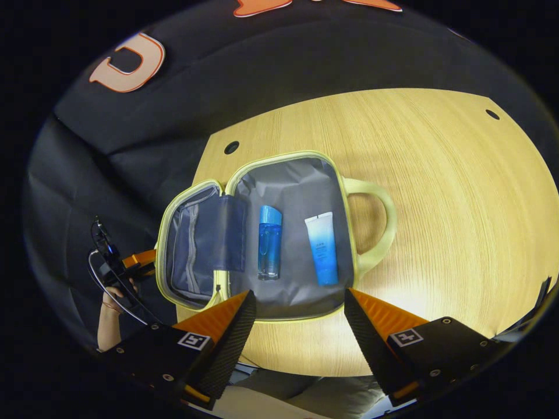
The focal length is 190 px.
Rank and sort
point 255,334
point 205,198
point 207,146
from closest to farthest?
point 255,334 < point 205,198 < point 207,146

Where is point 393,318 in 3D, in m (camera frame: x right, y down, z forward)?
(0.069, 0.076, 0.081)

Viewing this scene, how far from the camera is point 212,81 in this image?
358mm

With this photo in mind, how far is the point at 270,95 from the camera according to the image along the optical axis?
44.9 centimetres

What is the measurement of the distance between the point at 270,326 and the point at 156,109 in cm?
67.7

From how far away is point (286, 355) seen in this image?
0.237 meters

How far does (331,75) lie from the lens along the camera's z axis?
0.366 metres

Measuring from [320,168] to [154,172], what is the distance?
2.089 feet

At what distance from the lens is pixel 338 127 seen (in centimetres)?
39.9

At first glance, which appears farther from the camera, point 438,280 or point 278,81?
point 278,81

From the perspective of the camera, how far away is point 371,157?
334 mm

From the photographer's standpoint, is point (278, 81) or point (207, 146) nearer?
point (278, 81)

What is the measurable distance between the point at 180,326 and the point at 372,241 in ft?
0.949

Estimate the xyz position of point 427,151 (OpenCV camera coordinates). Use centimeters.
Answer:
(30.3, -14.1, 28.2)

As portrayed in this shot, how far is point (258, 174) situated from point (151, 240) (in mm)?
670

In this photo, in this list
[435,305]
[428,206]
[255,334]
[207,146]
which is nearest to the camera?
[435,305]

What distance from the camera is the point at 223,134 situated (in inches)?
23.32

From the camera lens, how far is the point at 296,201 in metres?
0.353

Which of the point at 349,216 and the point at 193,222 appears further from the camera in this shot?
the point at 193,222

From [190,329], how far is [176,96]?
577 millimetres

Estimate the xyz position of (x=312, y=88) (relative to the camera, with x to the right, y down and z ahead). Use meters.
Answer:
(0.086, -0.393, 0.423)

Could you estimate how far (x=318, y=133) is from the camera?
41.7 centimetres

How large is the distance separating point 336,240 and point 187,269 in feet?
1.061
